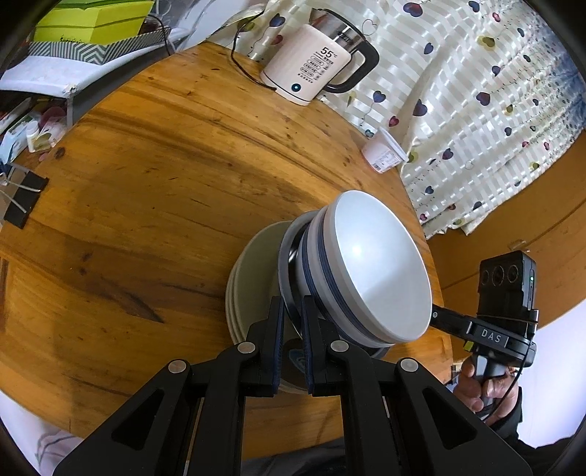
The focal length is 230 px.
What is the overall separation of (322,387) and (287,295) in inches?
2.55

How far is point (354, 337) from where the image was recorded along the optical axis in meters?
0.121

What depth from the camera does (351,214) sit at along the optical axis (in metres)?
0.142

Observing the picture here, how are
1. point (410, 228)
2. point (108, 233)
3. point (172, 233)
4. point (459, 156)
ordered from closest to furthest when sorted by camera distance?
point (108, 233) → point (172, 233) → point (410, 228) → point (459, 156)

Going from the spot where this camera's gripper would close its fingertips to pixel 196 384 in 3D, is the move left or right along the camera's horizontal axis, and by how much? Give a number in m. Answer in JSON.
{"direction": "left", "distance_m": 0.032}

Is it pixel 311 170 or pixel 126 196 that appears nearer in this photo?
pixel 126 196

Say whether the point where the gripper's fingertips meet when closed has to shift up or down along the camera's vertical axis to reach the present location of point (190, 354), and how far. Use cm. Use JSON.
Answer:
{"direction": "down", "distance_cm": 4.2}

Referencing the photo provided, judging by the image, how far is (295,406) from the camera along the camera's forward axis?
0.158 m

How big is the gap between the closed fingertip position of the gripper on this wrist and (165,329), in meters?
0.090

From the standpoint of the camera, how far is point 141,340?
0.382 feet

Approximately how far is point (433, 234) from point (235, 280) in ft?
4.035

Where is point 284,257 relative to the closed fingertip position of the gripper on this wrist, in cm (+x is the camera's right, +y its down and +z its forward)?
(-0.4, -2.8, 0.3)

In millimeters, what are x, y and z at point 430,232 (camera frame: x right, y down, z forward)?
(764, -71, 1064)

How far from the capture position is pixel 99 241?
0.398 feet

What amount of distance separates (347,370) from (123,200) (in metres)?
0.192

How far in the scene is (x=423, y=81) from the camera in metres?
0.498

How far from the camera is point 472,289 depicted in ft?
2.808

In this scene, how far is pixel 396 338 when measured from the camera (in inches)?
4.44

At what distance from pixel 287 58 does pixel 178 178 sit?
39.1 centimetres

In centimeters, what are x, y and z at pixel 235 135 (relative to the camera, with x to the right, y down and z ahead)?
(-7.3, -14.4, 26.3)

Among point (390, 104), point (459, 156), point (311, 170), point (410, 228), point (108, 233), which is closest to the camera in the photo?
point (108, 233)

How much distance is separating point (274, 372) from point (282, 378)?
77 mm

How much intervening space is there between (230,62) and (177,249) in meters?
0.482

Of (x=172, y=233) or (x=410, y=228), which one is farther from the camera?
(x=410, y=228)

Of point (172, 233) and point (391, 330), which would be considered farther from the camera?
point (172, 233)

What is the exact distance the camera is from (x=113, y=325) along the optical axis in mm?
108

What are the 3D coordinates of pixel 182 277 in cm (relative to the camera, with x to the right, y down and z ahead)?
(-8.2, 2.4, 15.5)
